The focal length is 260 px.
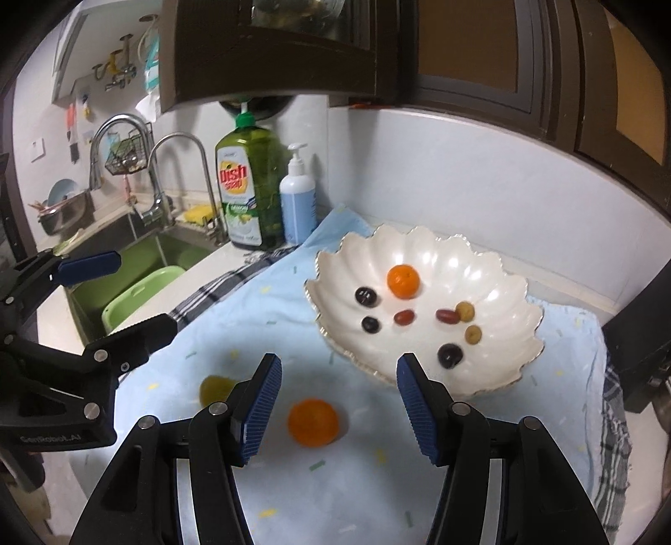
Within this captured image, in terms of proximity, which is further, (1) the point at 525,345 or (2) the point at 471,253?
(2) the point at 471,253

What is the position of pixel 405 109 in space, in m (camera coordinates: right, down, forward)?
(0.103, -0.280, 0.323)

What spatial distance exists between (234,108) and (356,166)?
273mm

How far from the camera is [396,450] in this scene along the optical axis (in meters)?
0.197

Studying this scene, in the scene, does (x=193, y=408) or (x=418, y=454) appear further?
(x=193, y=408)

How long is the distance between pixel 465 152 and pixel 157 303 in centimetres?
52.8

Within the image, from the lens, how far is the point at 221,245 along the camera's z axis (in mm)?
508

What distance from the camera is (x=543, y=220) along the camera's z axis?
292 mm

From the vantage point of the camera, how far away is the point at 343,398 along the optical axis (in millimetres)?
241

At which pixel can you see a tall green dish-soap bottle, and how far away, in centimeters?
(248,189), 38.0 centimeters

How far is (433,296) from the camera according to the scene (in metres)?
0.353

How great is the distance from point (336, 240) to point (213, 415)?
1.324 feet

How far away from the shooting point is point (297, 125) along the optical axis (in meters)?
0.389

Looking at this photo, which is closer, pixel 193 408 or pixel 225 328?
pixel 193 408

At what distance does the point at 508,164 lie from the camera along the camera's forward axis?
0.277 metres

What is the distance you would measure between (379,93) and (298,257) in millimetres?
296

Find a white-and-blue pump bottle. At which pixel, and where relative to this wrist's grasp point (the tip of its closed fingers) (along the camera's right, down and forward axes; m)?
(298,197), offset (-0.067, -0.184, 0.268)

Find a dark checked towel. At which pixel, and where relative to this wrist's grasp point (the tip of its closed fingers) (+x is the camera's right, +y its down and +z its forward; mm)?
(218, 289), offset (-184, -34, 234)

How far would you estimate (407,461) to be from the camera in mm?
187

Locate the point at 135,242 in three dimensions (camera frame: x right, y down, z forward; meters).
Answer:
(-0.588, -0.133, 0.568)

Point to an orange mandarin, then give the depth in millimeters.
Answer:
[313, 421], 193 millimeters

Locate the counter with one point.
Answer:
(168,294)
